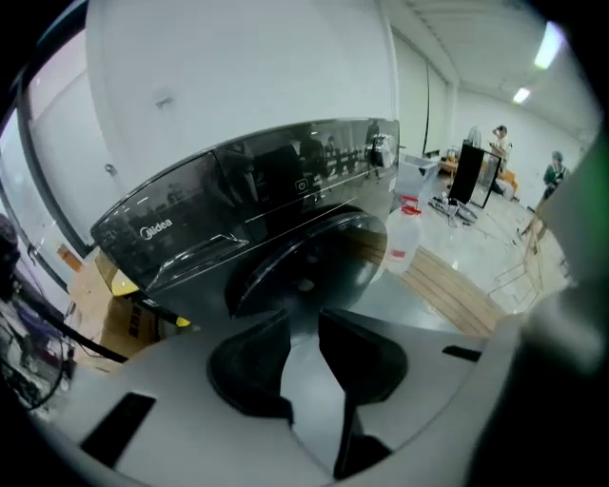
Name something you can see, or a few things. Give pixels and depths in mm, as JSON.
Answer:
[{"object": "panel", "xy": [285, 176], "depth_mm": 166}]

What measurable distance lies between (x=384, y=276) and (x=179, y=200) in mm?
1046

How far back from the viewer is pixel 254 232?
0.614 ft

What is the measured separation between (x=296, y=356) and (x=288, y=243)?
709mm

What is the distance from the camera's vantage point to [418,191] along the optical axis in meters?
1.05

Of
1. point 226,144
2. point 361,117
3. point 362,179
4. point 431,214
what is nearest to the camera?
point 226,144

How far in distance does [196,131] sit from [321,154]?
0.15 meters

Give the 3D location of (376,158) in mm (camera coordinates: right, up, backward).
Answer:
(133, 154, -226)

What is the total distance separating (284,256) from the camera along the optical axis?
0.20 metres

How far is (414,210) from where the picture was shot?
2.222 feet

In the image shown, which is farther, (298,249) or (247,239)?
(298,249)

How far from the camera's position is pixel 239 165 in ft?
0.44

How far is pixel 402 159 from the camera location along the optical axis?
1287mm

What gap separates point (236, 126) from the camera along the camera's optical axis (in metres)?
0.11

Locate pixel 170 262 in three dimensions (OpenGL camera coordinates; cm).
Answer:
(-17.4, -2.8, -14.7)

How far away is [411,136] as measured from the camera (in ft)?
5.47

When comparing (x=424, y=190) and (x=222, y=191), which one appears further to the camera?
(x=424, y=190)

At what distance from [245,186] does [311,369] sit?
81.0 cm
